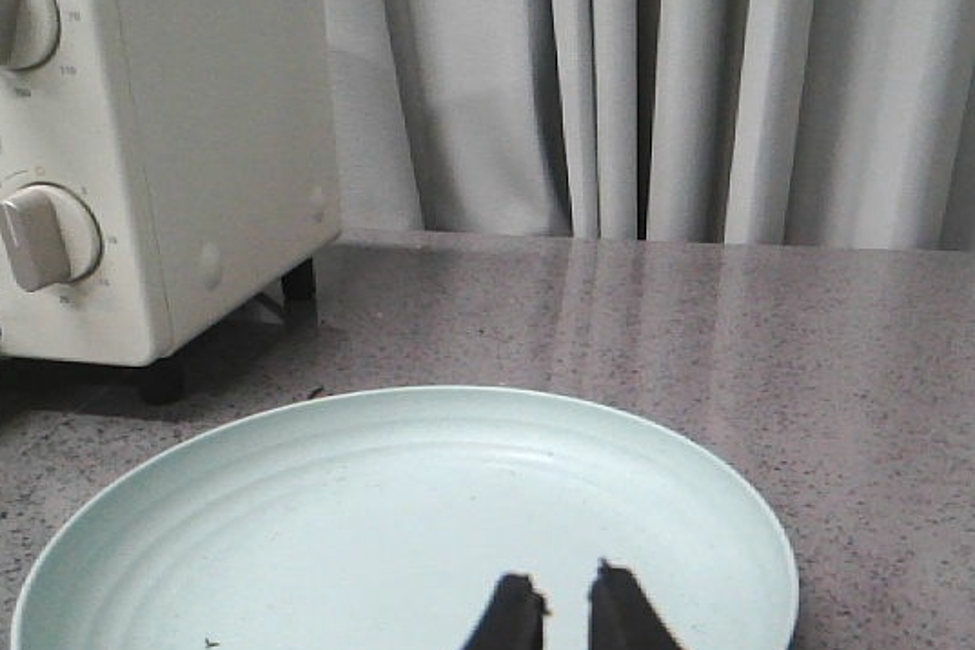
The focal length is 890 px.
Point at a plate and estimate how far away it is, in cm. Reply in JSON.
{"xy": [244, 614], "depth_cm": 25.1}
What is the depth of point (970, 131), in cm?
64.7
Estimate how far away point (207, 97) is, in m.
0.360
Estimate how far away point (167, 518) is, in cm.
27.5
